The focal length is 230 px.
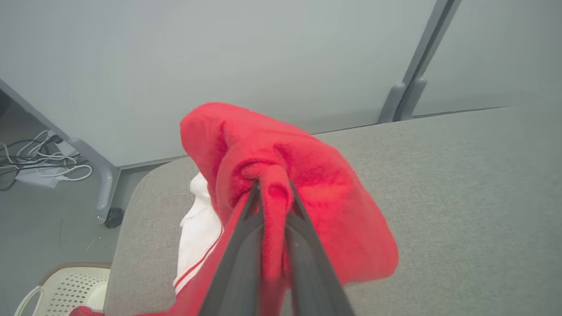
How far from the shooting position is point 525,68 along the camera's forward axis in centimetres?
65.2

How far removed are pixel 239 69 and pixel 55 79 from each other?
1.342 feet

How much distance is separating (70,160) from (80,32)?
0.65 m

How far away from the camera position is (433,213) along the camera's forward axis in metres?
0.30

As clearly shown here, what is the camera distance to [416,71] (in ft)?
2.03

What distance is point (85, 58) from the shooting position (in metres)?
0.45

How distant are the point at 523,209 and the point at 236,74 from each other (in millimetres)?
565

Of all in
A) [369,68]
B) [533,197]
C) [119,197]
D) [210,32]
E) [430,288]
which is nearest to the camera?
[430,288]

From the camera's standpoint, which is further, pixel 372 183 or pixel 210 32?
pixel 210 32

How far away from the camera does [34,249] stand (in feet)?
2.22

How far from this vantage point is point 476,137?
385 millimetres

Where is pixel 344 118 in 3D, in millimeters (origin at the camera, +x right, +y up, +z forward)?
(203, 125, 731)

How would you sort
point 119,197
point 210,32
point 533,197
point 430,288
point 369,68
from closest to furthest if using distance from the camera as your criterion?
point 430,288 → point 533,197 → point 210,32 → point 369,68 → point 119,197

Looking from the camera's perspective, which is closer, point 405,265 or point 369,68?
point 405,265

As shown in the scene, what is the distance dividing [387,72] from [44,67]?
800mm

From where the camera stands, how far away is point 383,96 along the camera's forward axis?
0.67 m

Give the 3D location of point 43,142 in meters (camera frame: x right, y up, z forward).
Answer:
(-0.956, 0.064, 0.873)

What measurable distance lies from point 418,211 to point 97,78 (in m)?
0.67

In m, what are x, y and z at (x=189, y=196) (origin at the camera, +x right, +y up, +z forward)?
(-0.144, -0.061, 0.357)

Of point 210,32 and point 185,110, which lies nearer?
point 210,32

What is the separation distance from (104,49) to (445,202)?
66.1 centimetres

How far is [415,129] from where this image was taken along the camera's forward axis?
1.349 ft

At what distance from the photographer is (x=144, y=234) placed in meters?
0.33
